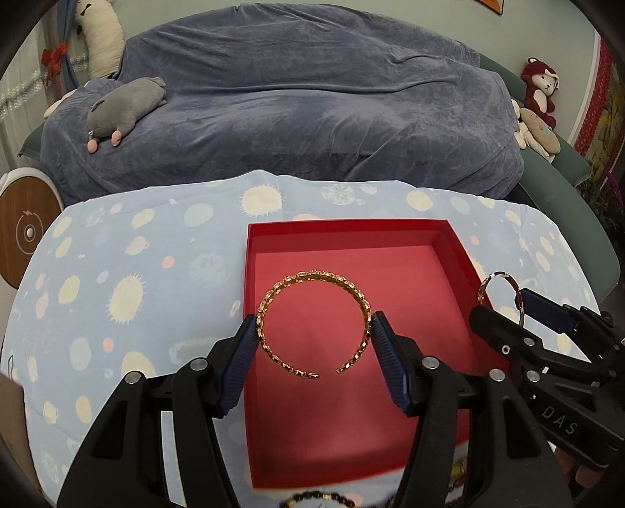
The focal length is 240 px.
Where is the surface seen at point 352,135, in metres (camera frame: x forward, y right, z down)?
(0.706, 0.128, -0.385)

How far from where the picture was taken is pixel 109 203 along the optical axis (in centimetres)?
32.6

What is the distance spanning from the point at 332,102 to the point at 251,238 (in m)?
0.76

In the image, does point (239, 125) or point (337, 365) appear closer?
point (337, 365)

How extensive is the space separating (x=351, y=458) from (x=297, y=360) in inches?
4.23

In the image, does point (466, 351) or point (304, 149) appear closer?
point (466, 351)

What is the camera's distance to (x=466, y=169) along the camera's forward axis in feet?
2.59

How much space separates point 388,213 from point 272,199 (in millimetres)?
174

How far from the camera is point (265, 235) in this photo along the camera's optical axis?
0.26m

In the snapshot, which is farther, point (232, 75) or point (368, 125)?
point (232, 75)

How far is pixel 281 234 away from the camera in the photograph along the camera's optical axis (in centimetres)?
26.0

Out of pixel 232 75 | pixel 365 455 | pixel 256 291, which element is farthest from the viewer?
pixel 232 75

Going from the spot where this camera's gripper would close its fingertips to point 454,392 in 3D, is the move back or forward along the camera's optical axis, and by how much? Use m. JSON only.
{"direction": "back", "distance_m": 0.075}

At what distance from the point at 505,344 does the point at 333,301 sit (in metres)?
0.18

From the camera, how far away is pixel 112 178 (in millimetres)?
631

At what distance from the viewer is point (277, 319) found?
0.23 meters

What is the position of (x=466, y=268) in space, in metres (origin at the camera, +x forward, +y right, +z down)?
(0.236, 0.176, 0.017)

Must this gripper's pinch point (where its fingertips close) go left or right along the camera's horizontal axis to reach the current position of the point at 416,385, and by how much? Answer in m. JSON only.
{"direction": "right", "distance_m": 0.034}

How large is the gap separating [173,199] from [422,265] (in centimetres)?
38.2

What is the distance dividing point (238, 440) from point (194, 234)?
0.25 m

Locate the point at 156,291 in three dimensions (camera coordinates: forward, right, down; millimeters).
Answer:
(235, -182, 44)

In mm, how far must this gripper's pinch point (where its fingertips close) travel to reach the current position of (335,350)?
103

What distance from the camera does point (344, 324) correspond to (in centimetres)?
23.1

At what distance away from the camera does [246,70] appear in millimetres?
819

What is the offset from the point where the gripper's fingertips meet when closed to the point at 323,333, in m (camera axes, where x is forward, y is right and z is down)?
(0.094, 0.010, 0.042)

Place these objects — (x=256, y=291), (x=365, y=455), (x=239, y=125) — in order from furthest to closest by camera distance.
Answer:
(x=239, y=125)
(x=256, y=291)
(x=365, y=455)

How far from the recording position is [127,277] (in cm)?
24.0
